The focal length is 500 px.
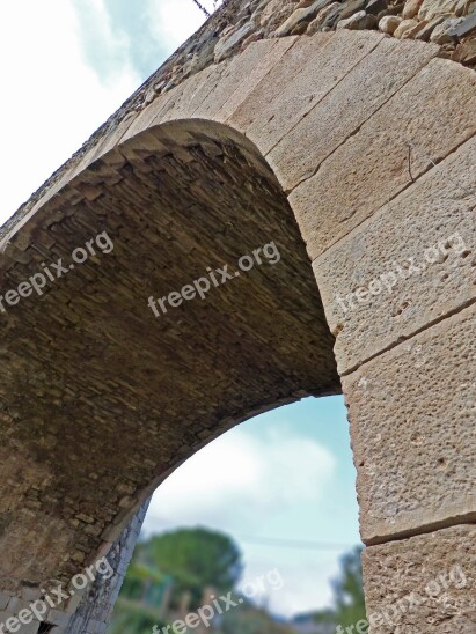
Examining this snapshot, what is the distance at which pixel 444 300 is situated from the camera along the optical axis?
97cm

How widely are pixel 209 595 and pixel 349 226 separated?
33.2ft

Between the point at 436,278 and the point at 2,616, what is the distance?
16.6 feet

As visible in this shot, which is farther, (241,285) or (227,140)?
(241,285)

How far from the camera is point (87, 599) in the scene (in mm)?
5167

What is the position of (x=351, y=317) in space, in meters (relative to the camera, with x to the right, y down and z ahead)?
(0.26, 0.00, 1.13)

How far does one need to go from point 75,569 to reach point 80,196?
3.89 m

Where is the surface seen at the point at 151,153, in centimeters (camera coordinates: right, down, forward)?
(-47, -89, 272)

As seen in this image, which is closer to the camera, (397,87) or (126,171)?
(397,87)

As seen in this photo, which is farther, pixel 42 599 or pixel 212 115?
pixel 42 599

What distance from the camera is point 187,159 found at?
2.59 meters

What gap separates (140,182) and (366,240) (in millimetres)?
2056

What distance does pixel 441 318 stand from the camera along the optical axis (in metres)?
0.96

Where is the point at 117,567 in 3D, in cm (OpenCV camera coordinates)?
(-132, 275, 554)

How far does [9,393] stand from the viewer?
4530mm

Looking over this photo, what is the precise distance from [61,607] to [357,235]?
205 inches

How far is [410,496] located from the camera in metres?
0.87

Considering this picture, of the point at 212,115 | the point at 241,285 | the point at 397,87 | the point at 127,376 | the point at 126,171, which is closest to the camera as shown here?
the point at 397,87

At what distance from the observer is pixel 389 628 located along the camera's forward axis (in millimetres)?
806

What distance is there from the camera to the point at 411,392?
954mm

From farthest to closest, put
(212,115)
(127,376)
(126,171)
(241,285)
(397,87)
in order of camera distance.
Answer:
(127,376)
(241,285)
(126,171)
(212,115)
(397,87)

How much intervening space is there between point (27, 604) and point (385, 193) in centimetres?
513

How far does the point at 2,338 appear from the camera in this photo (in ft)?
13.8
